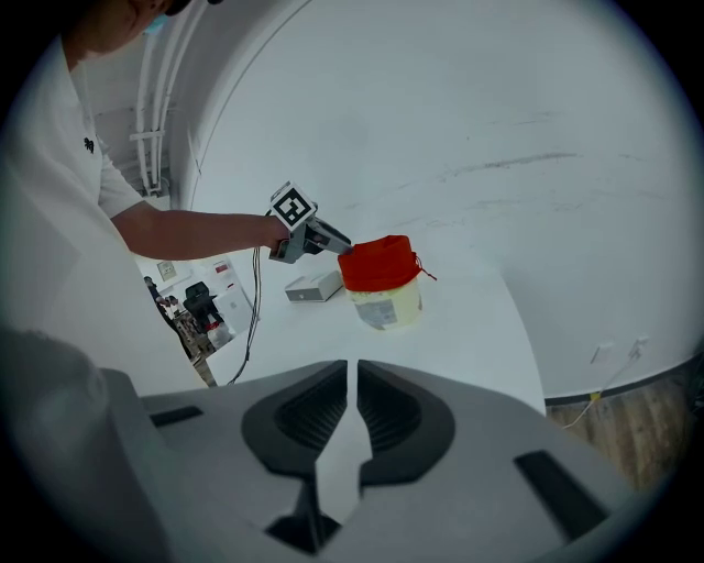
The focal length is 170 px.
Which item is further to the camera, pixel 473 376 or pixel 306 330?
pixel 306 330

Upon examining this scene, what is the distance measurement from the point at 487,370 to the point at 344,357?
26.3 cm

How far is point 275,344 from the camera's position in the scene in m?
0.465

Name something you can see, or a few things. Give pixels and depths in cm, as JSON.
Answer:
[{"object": "container", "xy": [378, 284], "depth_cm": 33.1}, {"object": "white box", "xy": [312, 288], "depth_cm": 64.4}]

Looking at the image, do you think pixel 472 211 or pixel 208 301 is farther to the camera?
pixel 208 301

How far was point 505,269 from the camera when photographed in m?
0.395

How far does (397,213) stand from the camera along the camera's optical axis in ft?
1.635

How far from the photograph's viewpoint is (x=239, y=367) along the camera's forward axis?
394 mm

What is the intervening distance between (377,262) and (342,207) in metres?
0.363

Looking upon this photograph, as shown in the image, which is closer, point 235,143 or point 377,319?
point 377,319

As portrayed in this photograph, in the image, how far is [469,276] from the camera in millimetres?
450

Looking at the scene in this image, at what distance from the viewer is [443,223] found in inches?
17.39

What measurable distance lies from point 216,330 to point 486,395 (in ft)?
8.225

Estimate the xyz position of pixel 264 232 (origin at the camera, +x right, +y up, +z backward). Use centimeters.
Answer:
(-18.1, 10.1, -31.2)

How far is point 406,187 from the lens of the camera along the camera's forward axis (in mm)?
448

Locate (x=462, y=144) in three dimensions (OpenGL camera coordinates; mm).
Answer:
(290, 362, -316)

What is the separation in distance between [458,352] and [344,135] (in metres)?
0.680

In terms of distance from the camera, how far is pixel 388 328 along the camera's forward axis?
366 millimetres
